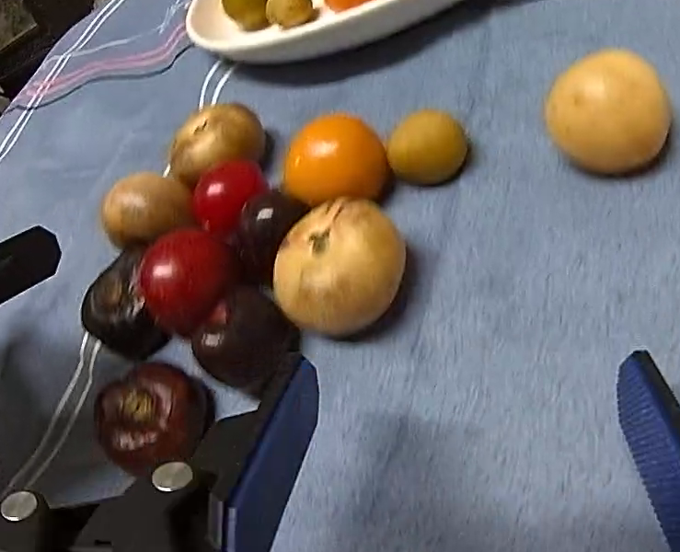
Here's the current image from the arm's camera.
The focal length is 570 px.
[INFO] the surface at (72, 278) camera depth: 0.278 meters.
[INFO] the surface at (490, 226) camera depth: 0.171 meters.
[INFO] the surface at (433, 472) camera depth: 0.137 meters.
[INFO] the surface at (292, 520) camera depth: 0.148 meters.
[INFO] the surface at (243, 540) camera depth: 0.078 meters.
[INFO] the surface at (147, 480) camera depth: 0.081 meters.
